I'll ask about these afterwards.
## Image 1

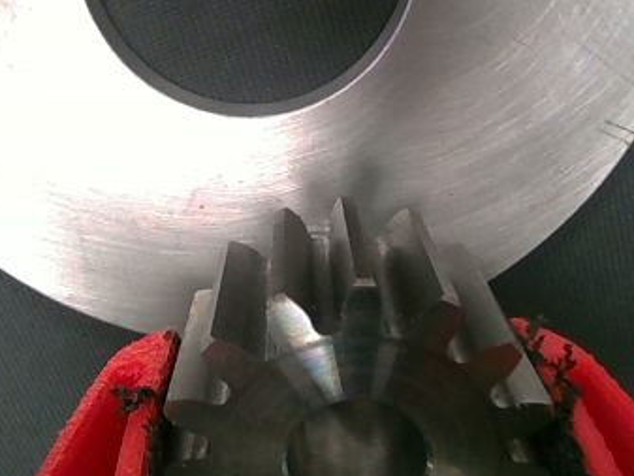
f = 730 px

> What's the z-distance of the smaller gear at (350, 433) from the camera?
8.4 centimeters.
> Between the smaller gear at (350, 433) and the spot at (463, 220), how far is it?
5.0 centimeters.
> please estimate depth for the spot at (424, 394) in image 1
7.7 centimeters.
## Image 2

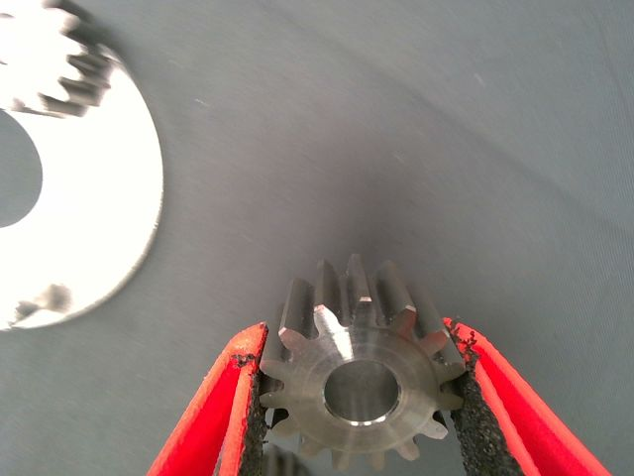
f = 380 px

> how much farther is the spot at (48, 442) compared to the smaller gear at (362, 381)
10.6 centimeters.
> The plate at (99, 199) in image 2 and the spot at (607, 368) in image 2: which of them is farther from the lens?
The spot at (607, 368) in image 2.
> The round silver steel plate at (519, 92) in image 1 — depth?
11.3 centimeters.
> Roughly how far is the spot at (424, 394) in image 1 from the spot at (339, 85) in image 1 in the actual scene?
5.5 centimeters.
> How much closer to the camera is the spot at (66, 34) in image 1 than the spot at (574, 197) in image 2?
7.4 centimeters.
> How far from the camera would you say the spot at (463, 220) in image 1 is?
12.3 centimeters.
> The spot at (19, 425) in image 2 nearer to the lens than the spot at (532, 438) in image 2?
No.
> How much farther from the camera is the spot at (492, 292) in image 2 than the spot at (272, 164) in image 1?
7.0 centimeters.
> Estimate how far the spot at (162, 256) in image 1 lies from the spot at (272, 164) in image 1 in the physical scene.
2.5 centimeters.
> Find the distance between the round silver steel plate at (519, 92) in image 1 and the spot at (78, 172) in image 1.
7.2 centimeters.
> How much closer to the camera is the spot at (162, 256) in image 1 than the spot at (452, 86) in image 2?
4.1 centimeters.
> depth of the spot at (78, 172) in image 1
11.6 centimeters.
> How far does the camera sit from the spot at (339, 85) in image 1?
11.4 centimeters.
